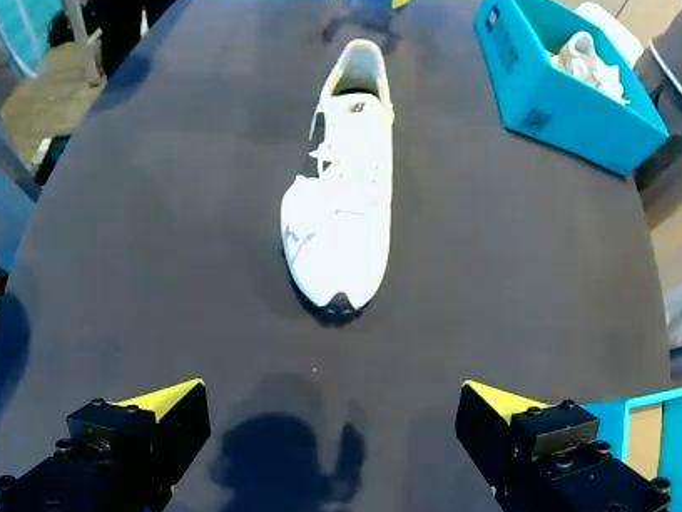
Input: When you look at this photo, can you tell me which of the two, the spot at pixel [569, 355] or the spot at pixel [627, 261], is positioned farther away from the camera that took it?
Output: The spot at pixel [627, 261].
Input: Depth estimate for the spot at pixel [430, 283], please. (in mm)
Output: 368 millimeters.
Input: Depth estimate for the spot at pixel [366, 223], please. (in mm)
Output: 307 millimeters.
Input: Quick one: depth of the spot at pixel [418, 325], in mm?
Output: 348 millimeters.
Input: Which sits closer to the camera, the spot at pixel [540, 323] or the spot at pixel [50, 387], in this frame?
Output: The spot at pixel [50, 387].
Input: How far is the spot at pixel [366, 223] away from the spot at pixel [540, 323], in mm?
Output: 249 millimeters.
